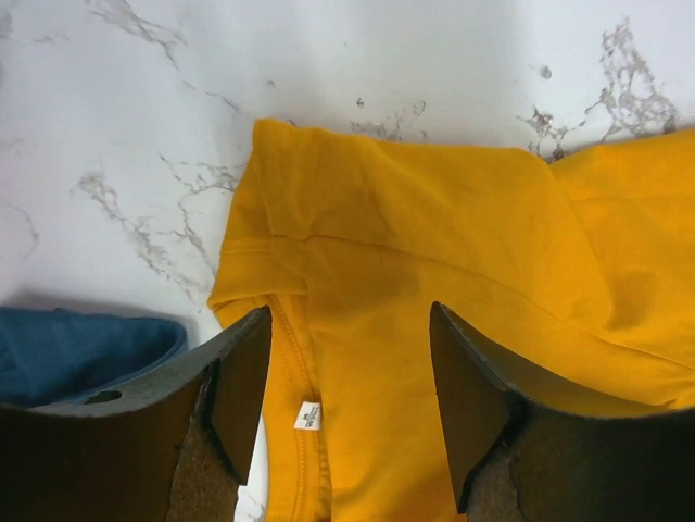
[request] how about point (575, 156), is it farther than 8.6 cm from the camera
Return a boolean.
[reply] true
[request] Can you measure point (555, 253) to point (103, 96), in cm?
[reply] 20.2 cm
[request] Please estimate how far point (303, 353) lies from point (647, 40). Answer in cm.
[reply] 20.1 cm
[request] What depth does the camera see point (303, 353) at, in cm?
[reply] 20.3 cm
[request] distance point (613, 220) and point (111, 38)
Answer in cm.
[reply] 22.6 cm
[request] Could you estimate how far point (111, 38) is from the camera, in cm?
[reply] 17.9 cm
